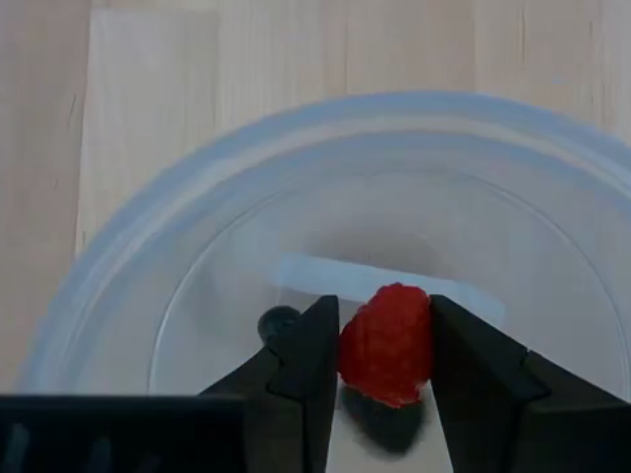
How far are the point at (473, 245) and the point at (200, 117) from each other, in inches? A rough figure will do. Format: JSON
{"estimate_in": 5}

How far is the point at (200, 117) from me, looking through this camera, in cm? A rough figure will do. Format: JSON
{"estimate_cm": 17}

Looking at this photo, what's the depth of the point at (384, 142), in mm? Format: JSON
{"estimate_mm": 166}

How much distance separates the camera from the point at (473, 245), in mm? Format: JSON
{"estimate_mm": 158}

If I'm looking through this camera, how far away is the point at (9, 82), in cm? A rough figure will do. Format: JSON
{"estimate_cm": 18}

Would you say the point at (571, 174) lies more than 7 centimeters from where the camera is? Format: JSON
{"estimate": true}

